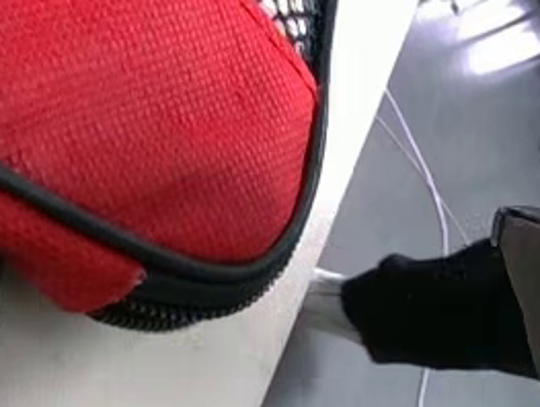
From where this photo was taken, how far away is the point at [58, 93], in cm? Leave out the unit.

9.5

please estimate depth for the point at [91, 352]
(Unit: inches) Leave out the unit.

4.8

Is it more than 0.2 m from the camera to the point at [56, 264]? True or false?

false

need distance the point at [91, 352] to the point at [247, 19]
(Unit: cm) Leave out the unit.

5.7

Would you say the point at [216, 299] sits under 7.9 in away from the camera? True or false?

true

